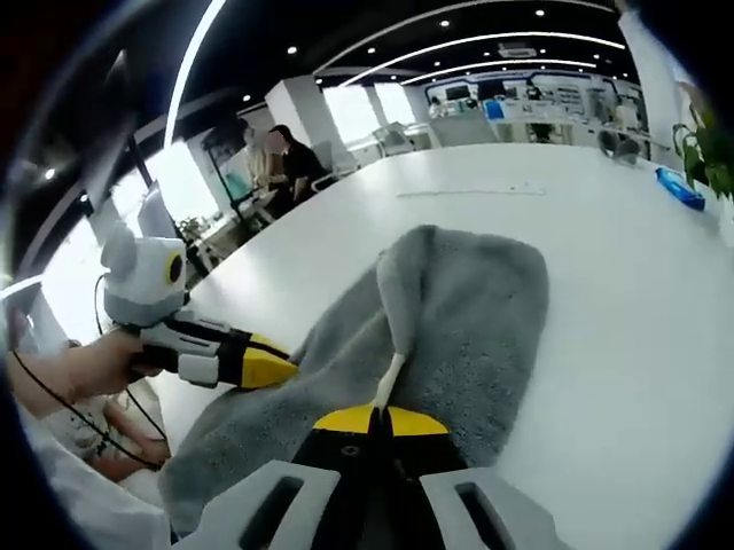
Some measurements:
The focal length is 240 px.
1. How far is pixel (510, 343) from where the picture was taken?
0.134 m
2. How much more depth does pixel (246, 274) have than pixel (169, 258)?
0.303 m
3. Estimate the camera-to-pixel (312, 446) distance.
0.069 m
